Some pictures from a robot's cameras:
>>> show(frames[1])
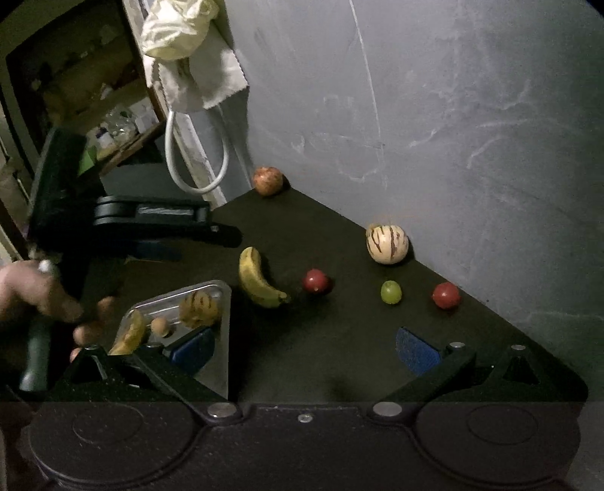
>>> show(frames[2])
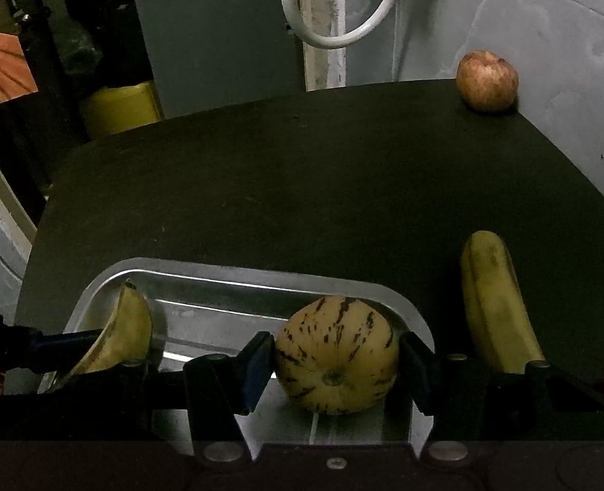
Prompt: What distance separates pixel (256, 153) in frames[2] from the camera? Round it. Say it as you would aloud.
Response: Thirty-one centimetres.

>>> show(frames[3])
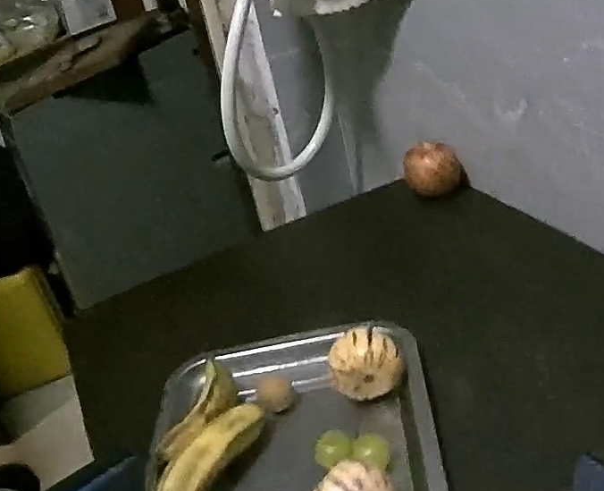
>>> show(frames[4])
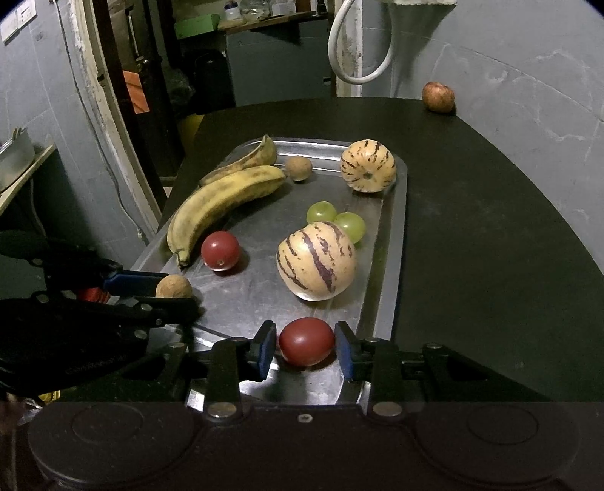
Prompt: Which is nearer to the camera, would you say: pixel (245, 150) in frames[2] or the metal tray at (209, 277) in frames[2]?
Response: The metal tray at (209, 277) in frames[2].

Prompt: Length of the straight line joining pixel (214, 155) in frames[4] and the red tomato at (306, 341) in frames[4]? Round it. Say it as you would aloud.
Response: Thirty-one centimetres.

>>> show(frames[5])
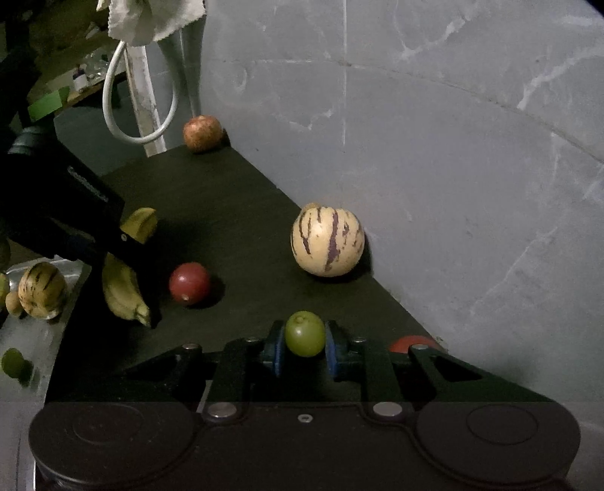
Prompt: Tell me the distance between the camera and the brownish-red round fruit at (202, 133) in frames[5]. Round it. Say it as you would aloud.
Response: Thirty-seven centimetres.

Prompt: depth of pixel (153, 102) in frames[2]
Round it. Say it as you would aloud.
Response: One hundred forty centimetres.

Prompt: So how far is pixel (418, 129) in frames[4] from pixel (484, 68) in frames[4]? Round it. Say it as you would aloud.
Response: Eighteen centimetres.

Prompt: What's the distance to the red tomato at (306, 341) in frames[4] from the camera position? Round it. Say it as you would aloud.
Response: Fourteen centimetres.

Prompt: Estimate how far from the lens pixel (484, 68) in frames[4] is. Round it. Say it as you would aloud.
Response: Thirty-two centimetres.

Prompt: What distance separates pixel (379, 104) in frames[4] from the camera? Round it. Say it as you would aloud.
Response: Forty-five centimetres.

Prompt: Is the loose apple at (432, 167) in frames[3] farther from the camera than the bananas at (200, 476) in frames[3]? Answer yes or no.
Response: Yes.

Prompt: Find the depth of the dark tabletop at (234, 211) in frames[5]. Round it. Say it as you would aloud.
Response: Twenty-eight centimetres.

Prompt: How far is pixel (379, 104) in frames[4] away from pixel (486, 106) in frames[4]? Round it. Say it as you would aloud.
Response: Twenty centimetres.

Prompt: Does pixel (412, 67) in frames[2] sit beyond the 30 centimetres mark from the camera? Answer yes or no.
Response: Yes.

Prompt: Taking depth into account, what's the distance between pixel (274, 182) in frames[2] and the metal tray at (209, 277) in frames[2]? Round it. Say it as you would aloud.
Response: Ten centimetres.

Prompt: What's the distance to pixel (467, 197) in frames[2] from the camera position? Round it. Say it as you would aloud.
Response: Twenty-six centimetres.

